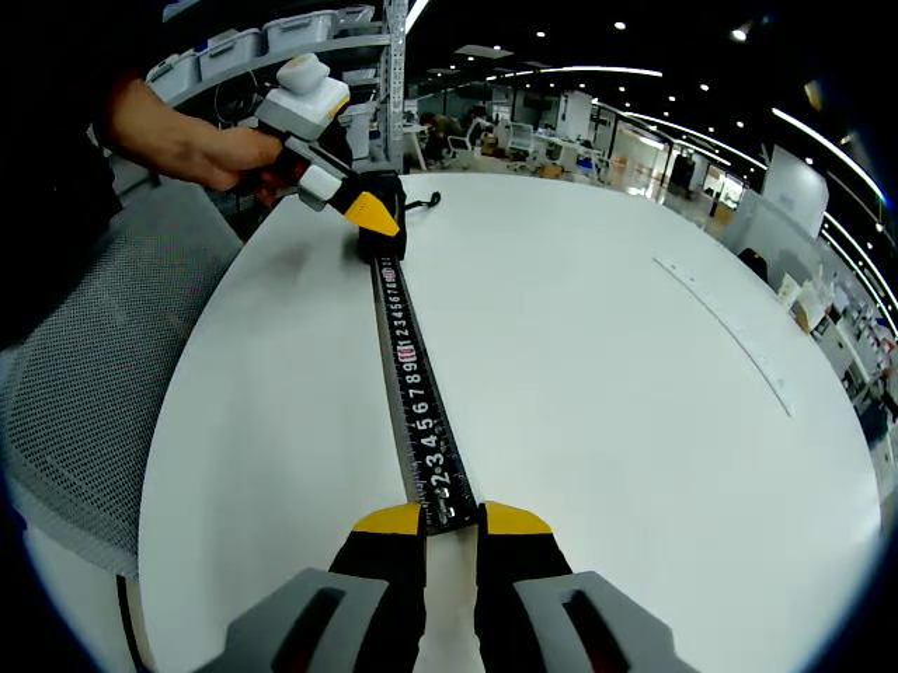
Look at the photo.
Input: How about the tape measure seen at (x=435, y=476), does it exceed 1.6 centimetres across? Answer in JSON.
Output: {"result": true}
Input: Can you tell how far the tape measure seen at (x=435, y=476) is from the camera (centimeters)? Answer in JSON.
Output: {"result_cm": 12.4}
